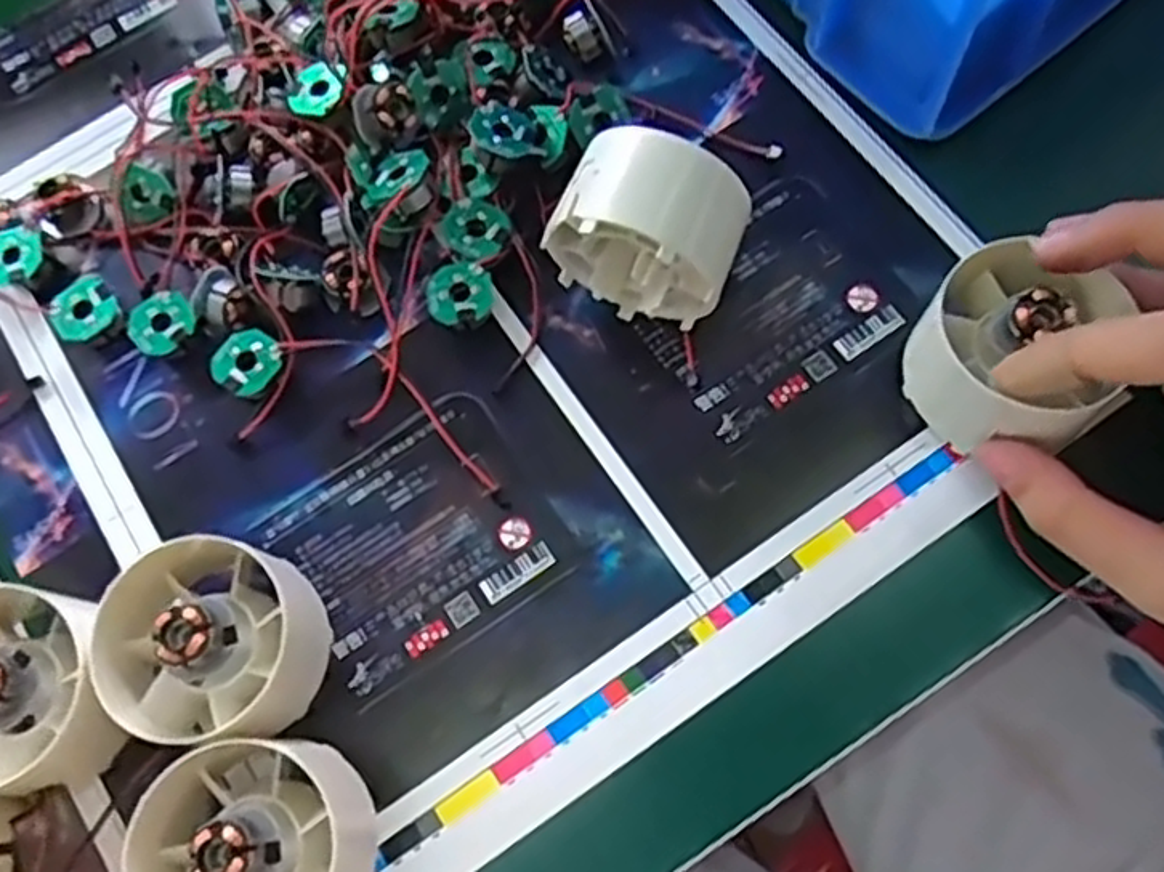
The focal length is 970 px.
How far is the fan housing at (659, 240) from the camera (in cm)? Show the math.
Edges: (702, 147), (618, 316)
Physical size ≈ 5.5 cm
Size in pixels = √((702 − 618)² + (316 − 147)²) = 189 px
Distance from the camera = focal length × physical size / size in pixels = 970 × 5.5 / 189 = 28.2 cm
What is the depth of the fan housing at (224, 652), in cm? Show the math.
Edges: (90, 639), (333, 639)
Physical size ≈ 6.5 cm
Size in pixels = 333 − 90 = 243 px
Distance from the camera = focal length × physical size / size in pixels = 970 × 6.5 / 243 = 25.9 cm
